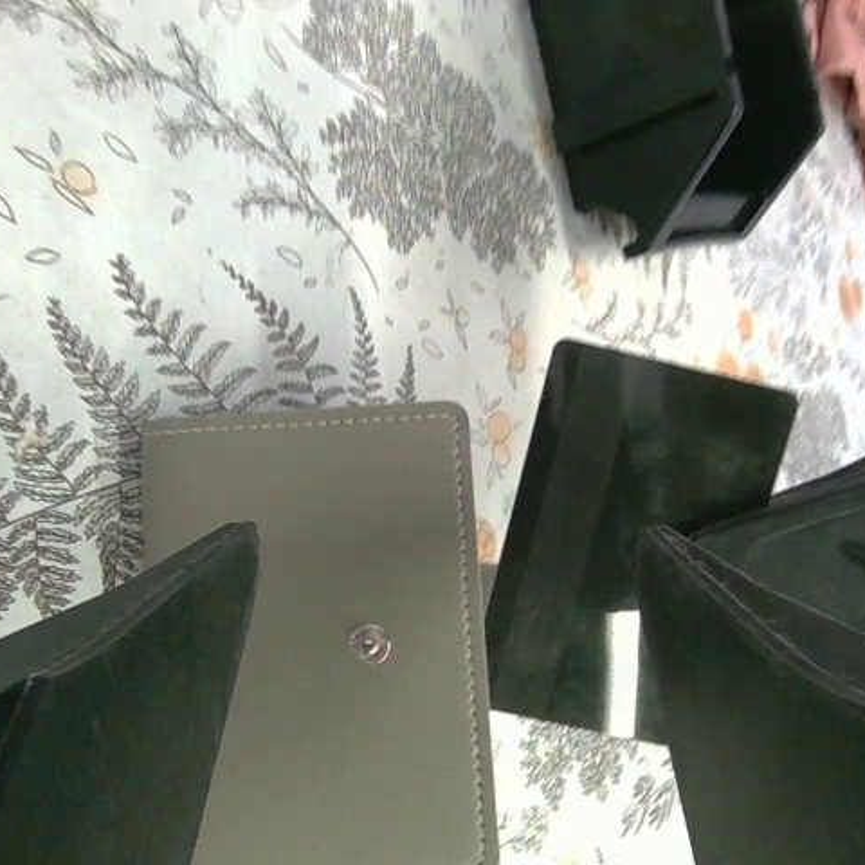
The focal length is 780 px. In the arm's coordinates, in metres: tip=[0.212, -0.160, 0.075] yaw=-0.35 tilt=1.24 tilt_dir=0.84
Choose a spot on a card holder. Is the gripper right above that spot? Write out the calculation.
Card holder: at (352, 779)
Spot straight below the gripper: (365, 543)
Offset right in the picture ≈ 0.006 m
Offset up in the picture ≈ -0.050 m
Picture right, in the arm's axes = (cos(yaw), sin(yaw)) = (cos(-0.35), sin(-0.35)) = (0.939, -0.343)
Picture up, in the arm's axes = (-sin(yaw), cos(yaw)) = (0.343, 0.939)
Move = offset right · picture right + offset up · picture up = 0.006 · (0.939, -0.343) + (-0.050) · (0.343, 0.939) = (-0.012, -0.049) m
Target = tip + move = (0.212, -0.160) + (-0.012, -0.049) = (0.200, -0.209) m
Length of the move = √((-0.012)² + (-0.049)²) = 0.050 m
Lined up (within 0.02 m)? 0.050 ≥ 0.02, so no
